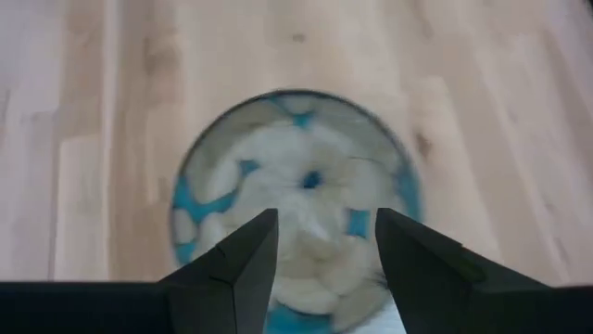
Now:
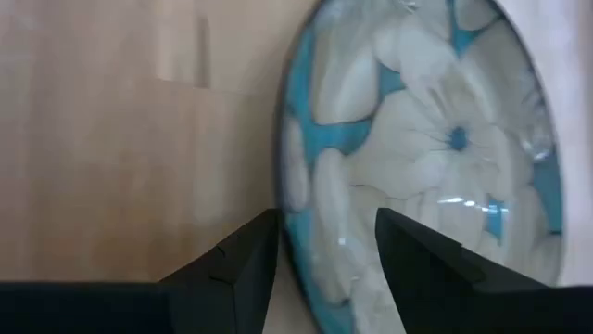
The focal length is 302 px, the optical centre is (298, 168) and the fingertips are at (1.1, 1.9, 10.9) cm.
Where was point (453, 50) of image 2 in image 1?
[299, 128]
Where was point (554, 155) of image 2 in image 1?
[406, 164]
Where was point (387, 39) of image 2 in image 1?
[242, 146]
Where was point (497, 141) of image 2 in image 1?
[356, 168]
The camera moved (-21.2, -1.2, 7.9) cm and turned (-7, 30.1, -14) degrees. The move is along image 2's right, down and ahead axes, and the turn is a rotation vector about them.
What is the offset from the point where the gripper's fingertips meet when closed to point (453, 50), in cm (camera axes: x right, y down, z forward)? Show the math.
Match in image 1: (299, 128)
Lens distortion: small
Without the rotation = (299, 128) rotated by (7, -30.1, 14) degrees = (141, 60)
Parallax in x = 141 - 453 = -312 px
Pixels from centre = 141 - 298 = -157 px
Depth = (focal length · move right - pixels from centre · move ahead) / parallax = (302 · (-21.2) - (-157) · 7.9) / (-312) = (-6402.4 - (-1240.3)) / (-312) = -5162.1 / (-312) = 16.5 cm
Right of the camera = (x - centre x) · depth / focal length = (453 - 298) · 16.5 / 302 = 8.5 cm
Down from the camera = (y - centre y) · depth / focal length = (50 - 168) · 16.5 / 302 = -6.4 cm
Offset = (right, down, depth) - fingertips = (8.5, -6.4, 16.5) - (1.1, 1.9, 10.9) = (7.4, -8.3, 5.6) cm
Between the fingers? no
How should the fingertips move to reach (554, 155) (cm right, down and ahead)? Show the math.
Match in image 1: (406, 164)
Lens distortion: small
Without the rotation = (406, 164) rotated by (7, -30.1, 14) degrees = (246, 133)
Parallax in x = 246 - 554 = -308 px
Pixels from centre = 246 - 298 = -52 px
Depth = (focal length · move right - pixels from centre · move ahead) / parallax = (302 · (-21.2) - (-52) · 7.9) / (-308) = (-6402.4 - (-410.8)) / (-308) = -5991.6 / (-308) = 19.5 cm
Right of the camera ≈ 16.8 cm
Down from the camera ≈ -0.9 cm
Offset = (right, down, depth) - fingertips = (16.8, -0.9, 19.5) - (1.1, 1.9, 10.9) = (15.7, -2.8, 8.6) cm
Between the fingers? no
